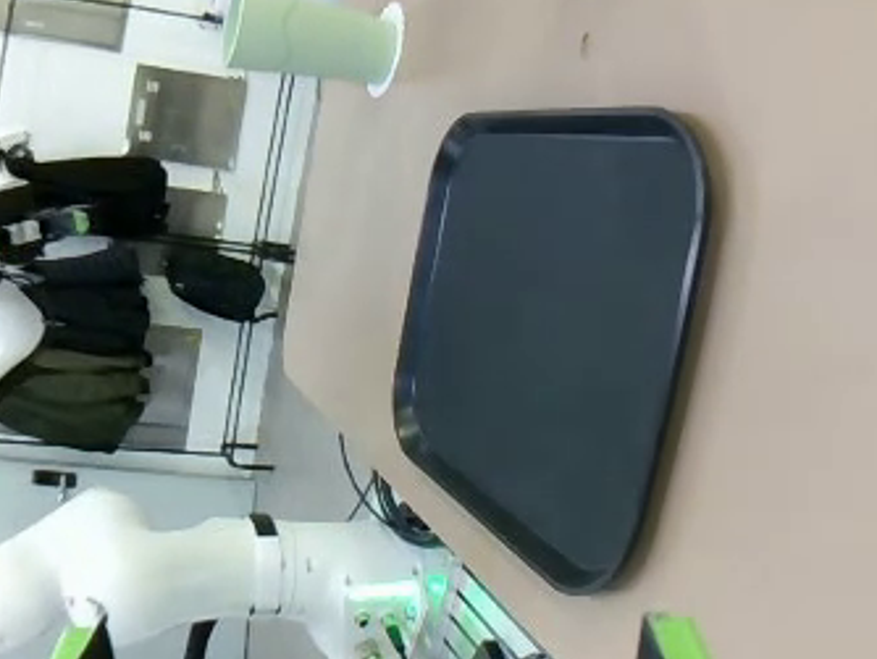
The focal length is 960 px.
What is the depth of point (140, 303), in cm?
406.6
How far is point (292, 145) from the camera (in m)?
4.33
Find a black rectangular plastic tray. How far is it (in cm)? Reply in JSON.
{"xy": [563, 237], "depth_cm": 56.6}
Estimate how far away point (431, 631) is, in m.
0.99
